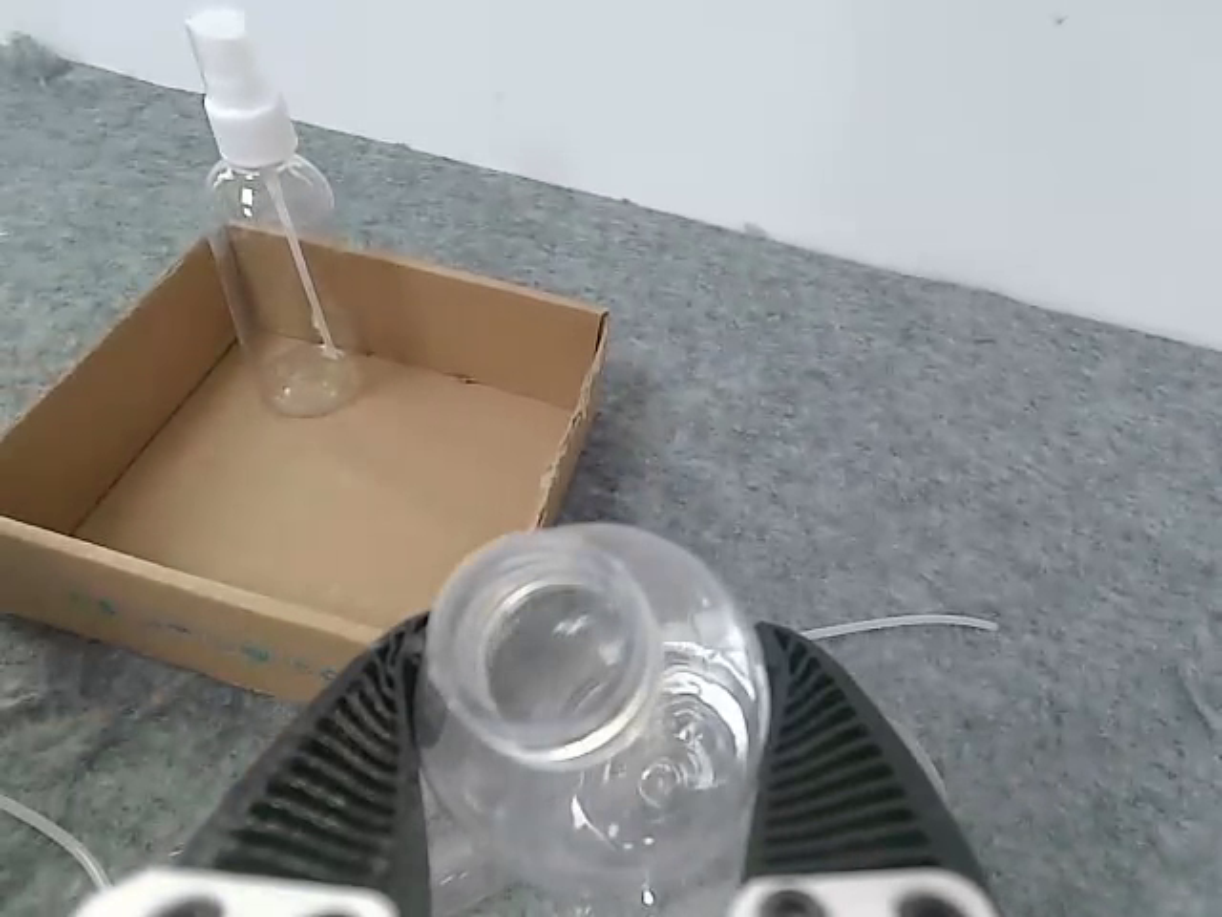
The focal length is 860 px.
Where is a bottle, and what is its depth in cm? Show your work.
Position in the image: (270, 195)
Opposite edges: (217, 219), (332, 202)
Size in the image = √((332 - 217)² + (219 - 202)²) = 116 px
Actual size ≈ 3.6 cm
Depth = focal length · actual size / size in the image = 860 · 3.6 / 116 = 26.7 cm
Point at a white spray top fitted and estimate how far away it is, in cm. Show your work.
Position in the image: (249, 113)
Opposite edges: (205, 98), (263, 79)
Size in the image = √((263 - 205)² + (98 - 79)²) = 61 px
Actual size ≈ 1.7 cm
Depth = focal length · actual size / size in the image = 860 · 1.7 / 61 = 24.0 cm
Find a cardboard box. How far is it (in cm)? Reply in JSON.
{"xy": [188, 526], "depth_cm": 29.1}
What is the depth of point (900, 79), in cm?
36.1
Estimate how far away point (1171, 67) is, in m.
0.331
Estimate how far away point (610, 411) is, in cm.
33.6
